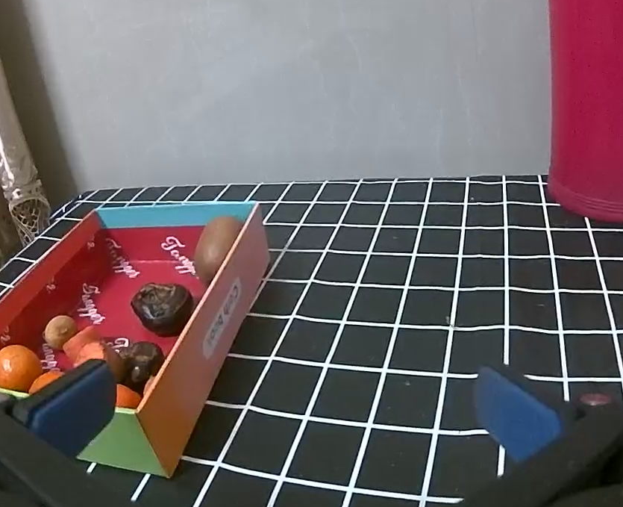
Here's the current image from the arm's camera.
what depth is pixel (59, 308) at
0.444 m
From pixel (115, 472), how far is pixel (284, 339)?
0.154 m
how far away is pixel (115, 472) from the camera in this shot
0.304 m
what's the real distance pixel (39, 285) to pixel (528, 303)
0.387 m
Could you work out the distance between pixel (582, 458) and pixel (415, 39)?
0.550 m
For this image, determine the depth of pixel (39, 285).
0.420 m
What's the range from the camera to pixel (415, 39)?
0.551 m
What's farther from the viewpoint: pixel (582, 458) or pixel (528, 303)?
pixel (528, 303)
